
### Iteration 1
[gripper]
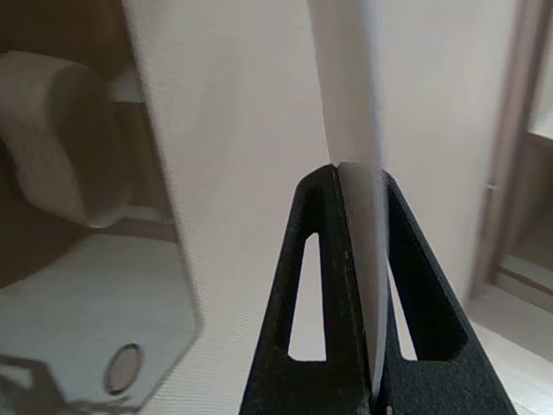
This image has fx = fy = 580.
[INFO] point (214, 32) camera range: 20.1 centimetres

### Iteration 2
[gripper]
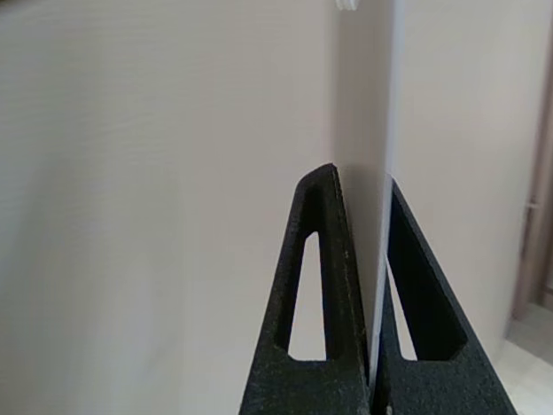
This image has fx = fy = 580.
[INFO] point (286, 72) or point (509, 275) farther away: point (509, 275)
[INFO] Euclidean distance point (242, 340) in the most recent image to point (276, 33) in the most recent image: 15.3 centimetres
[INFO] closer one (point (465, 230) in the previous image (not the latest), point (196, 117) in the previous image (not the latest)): point (196, 117) in the previous image (not the latest)

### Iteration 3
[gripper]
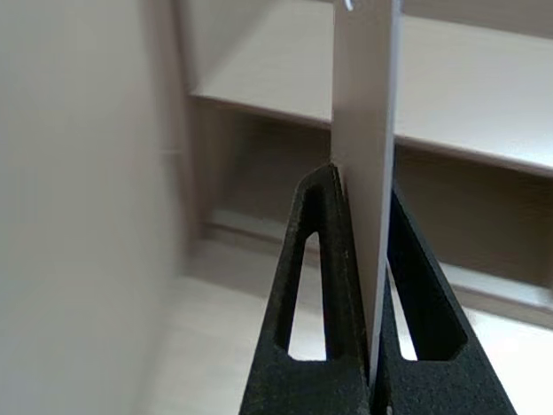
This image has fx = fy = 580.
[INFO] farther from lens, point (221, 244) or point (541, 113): point (221, 244)
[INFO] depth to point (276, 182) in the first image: 27.2 centimetres
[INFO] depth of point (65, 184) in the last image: 69.6 centimetres
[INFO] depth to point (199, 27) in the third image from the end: 19.3 centimetres
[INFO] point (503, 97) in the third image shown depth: 112.9 centimetres
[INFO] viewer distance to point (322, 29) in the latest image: 130.0 centimetres
